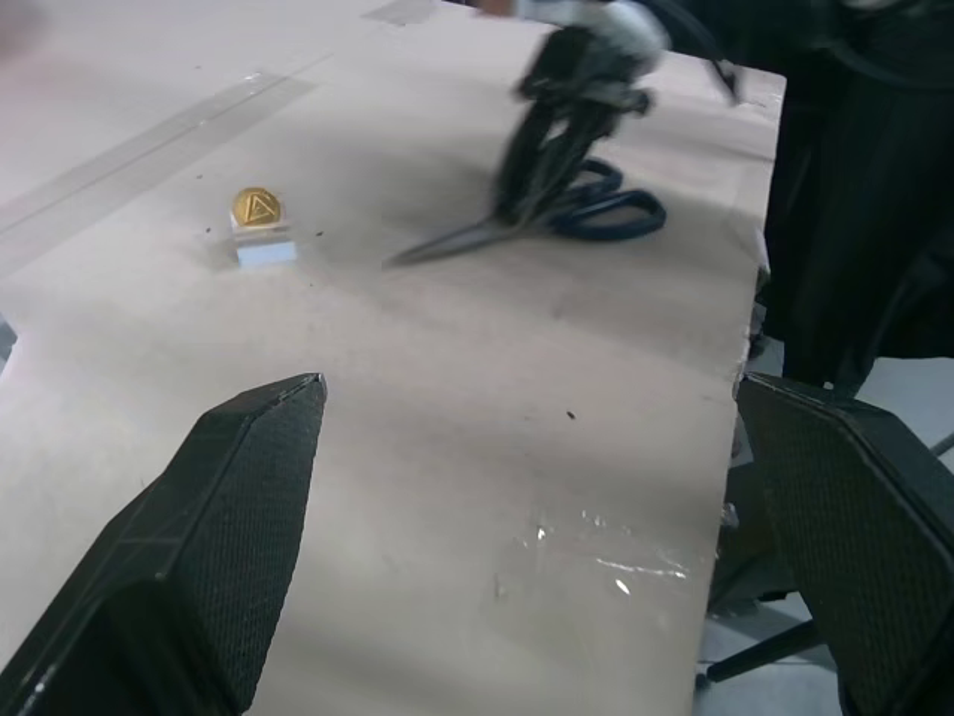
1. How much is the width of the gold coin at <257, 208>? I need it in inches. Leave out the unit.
0.9
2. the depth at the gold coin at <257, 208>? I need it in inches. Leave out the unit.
11.7
